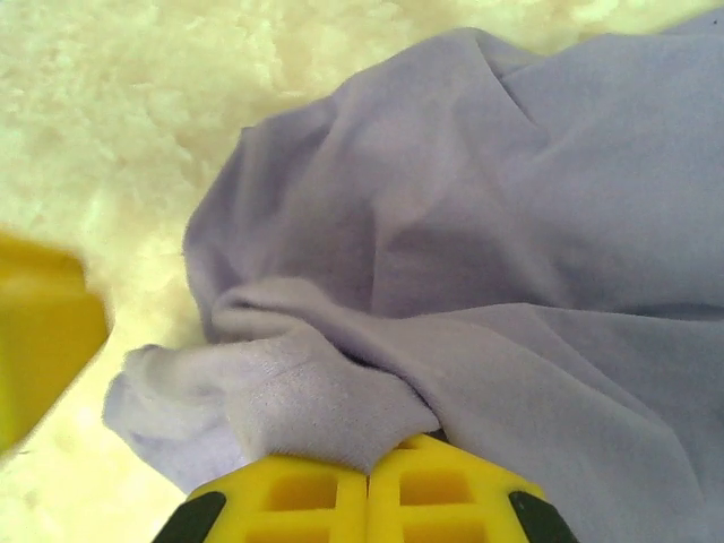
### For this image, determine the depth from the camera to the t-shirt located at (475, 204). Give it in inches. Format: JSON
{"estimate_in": 7.9}

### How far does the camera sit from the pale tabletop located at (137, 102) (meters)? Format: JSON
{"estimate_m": 0.337}

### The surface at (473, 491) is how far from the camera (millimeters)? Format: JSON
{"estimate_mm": 65}

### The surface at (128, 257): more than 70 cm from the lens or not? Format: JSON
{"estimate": false}

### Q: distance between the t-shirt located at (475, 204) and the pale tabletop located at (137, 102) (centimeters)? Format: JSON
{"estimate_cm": 28.0}

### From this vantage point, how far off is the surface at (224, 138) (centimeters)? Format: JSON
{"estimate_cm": 30.7}

